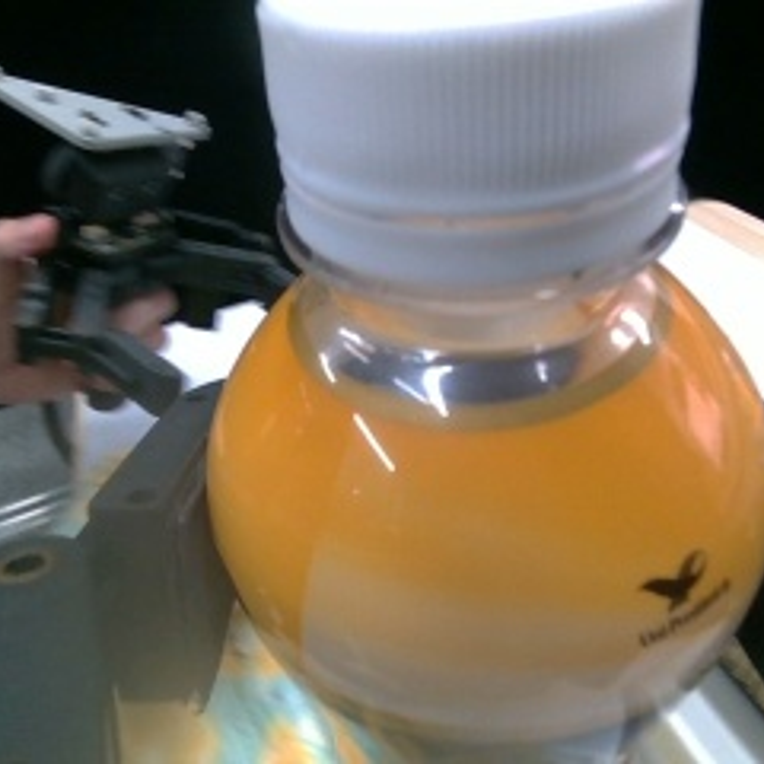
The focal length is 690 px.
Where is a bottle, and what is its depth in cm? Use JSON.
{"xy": [491, 450], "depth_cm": 6.0}
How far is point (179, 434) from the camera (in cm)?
8.5
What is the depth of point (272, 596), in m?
0.069
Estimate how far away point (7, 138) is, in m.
1.076
